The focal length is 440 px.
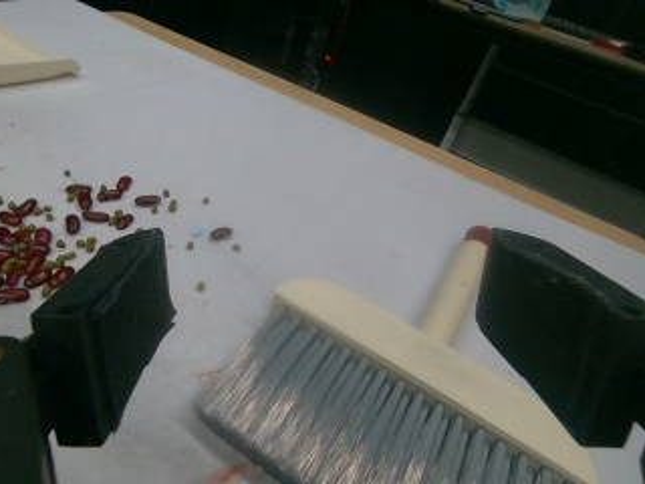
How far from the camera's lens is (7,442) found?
0.05 m

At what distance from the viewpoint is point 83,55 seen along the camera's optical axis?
1.481ft

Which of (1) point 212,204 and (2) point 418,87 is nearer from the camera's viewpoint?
(1) point 212,204

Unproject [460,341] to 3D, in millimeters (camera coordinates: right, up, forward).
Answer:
(81, -59, 268)

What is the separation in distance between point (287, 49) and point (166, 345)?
1.75m

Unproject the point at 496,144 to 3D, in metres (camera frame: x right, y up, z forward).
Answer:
(0.641, 0.363, 1.672)

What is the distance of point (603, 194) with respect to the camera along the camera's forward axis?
157.3 centimetres

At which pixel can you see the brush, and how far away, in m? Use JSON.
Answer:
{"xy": [408, 386], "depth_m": 0.206}

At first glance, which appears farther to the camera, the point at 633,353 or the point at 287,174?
the point at 287,174

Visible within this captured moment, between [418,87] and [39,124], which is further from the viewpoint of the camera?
[418,87]

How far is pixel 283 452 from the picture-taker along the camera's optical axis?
175 mm

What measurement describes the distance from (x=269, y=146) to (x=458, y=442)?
0.955 ft

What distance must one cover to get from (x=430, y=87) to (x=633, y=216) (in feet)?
2.74

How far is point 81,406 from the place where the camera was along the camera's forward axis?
0.209ft

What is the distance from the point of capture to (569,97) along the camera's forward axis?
4.890 ft

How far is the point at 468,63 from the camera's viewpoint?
160.9 centimetres

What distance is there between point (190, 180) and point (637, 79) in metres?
1.14

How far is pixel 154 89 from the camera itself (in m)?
0.43
